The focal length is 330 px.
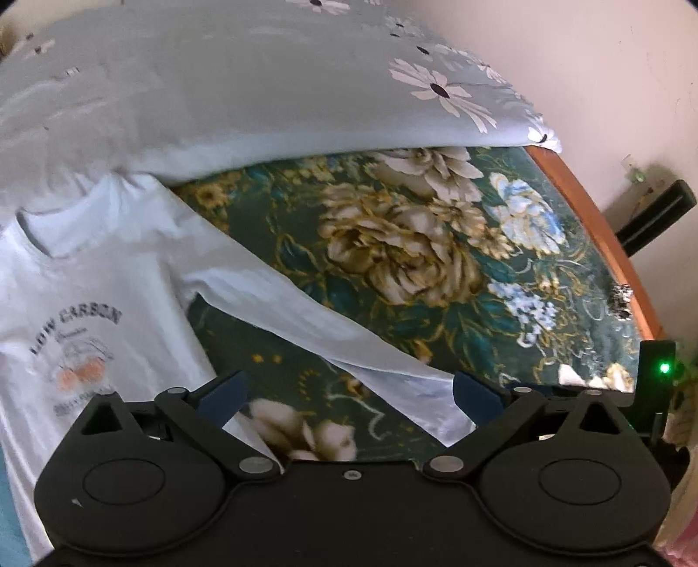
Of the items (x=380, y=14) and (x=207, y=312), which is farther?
(x=380, y=14)

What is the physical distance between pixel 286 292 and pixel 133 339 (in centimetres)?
16.8

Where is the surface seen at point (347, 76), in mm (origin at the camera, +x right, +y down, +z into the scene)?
(-13, -394, 503)

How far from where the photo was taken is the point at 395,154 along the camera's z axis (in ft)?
1.65

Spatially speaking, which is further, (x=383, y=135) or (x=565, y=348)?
(x=383, y=135)

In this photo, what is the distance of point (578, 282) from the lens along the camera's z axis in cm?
49.3

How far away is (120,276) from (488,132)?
656mm

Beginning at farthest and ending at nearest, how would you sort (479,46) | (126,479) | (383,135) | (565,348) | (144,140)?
(479,46), (383,135), (565,348), (144,140), (126,479)

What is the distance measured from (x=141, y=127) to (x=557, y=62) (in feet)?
6.38

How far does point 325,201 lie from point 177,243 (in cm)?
19.4

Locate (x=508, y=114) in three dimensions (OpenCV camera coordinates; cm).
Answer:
(34.8, -39.9, 60.0)

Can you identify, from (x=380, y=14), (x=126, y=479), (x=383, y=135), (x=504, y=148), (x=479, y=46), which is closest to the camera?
(x=126, y=479)

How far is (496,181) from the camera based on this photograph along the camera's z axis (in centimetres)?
55.5

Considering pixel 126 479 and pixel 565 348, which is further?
pixel 565 348

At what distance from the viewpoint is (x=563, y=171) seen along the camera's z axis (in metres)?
0.69

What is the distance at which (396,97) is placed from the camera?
19.95 inches

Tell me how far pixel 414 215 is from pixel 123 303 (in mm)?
386

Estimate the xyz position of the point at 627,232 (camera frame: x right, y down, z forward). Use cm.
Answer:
(128.5, -27.5, 111.1)

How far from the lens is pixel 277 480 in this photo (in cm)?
5.5

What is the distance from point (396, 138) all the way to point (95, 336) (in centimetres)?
50.2

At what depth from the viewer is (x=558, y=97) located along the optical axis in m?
1.29

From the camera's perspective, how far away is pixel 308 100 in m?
0.44

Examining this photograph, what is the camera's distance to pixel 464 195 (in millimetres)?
504
